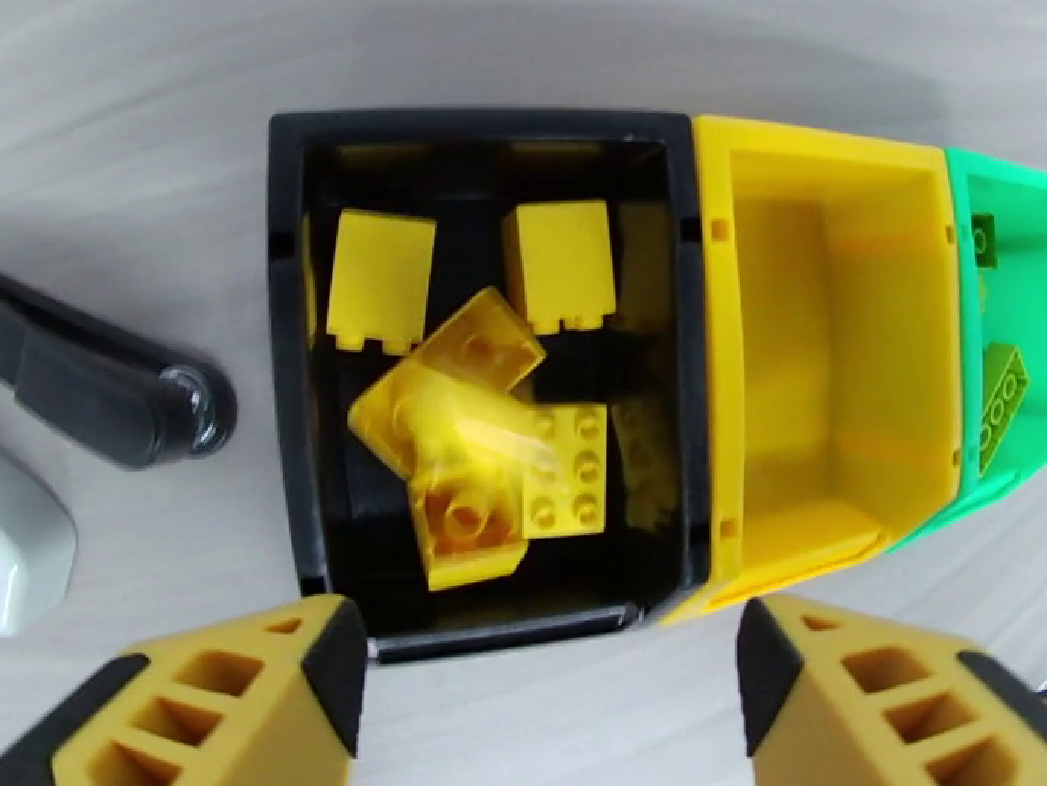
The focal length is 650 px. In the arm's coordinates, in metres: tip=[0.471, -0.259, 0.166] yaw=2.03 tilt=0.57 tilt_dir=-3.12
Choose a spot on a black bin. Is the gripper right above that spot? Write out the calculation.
Black bin: pixel (289, 338)
Where the gripper would land: (444, 495)
Offset right in the picture ~ -0.045 m
Offset up in the picture ~ 0.049 m
Picture right, in the arm's axes = (cos(yaw), sin(yaw)) = (cos(2.03), sin(2.03)) = (-0.443, 0.896)
Picture up, in the arm's axes = (-sin(yaw), cos(yaw)) = (-0.896, -0.443)
Move = offset right * picture right + offset up * picture up = -0.045 * (-0.443, 0.896) + 0.049 * (-0.896, -0.443) = (-0.024, -0.062) m
New position = tip + move = (0.471, -0.259) + (-0.024, -0.062) = (0.447, -0.321) m
Length of the move = sqrt((-0.024)**2 + (-0.062)**2) = 0.066 m
Lined up (within 0.02 m)? 0.066 >= 0.02, so no
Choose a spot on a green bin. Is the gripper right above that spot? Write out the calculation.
Green bin: pixel (1034, 261)
Where the gripper would land: (444, 495)
Offset right in the picture ~ 0.298 m
Offset up in the picture ~ 0.091 m
Picture right, in the arm's axes = (cos(yaw), sin(yaw)) = (cos(2.03), sin(2.03)) = (-0.443, 0.896)
Picture up, in the arm's axes = (-sin(yaw), cos(yaw)) = (-0.896, -0.443)
Move = offset right * picture right + offset up * picture up = 0.298 * (-0.443, 0.896) + 0.091 * (-0.896, -0.443) = (-0.214, 0.227) m
New position = tip + move = (0.471, -0.259) + (-0.214, 0.227) = (0.257, -0.032) m
Length of the move = sqrt((-0.214)**2 + 0.227**2) = 0.312 m
Lined up (within 0.02 m)? 0.312 >= 0.02, so no
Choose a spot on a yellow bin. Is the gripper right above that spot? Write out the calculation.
Yellow bin: pixel (817, 338)
Where the gripper would land: (444, 495)
Offset right in the picture ~ 0.174 m
Offset up in the picture ~ 0.051 m
Picture right, in the arm's axes = (cos(yaw), sin(yaw)) = (cos(2.03), sin(2.03)) = (-0.443, 0.896)
Picture up, in the arm's axes = (-sin(yaw), cos(yaw)) = (-0.896, -0.443)
Move = offset right * picture right + offset up * picture up = 0.174 * (-0.443, 0.896) + 0.051 * (-0.896, -0.443) = (-0.123, 0.133) m
New position = tip + move = (0.471, -0.259) + (-0.123, 0.133) = (0.348, -0.126) m
Length of the move = sqrt((-0.123)**2 + 0.133**2) = 0.181 m
Lined up (within 0.02 m)? 0.181 >= 0.02, so no
